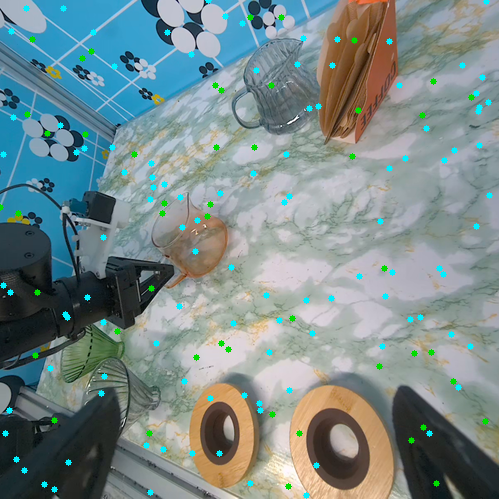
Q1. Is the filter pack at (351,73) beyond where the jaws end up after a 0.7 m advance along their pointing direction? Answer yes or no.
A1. No

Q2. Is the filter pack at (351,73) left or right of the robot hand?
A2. right

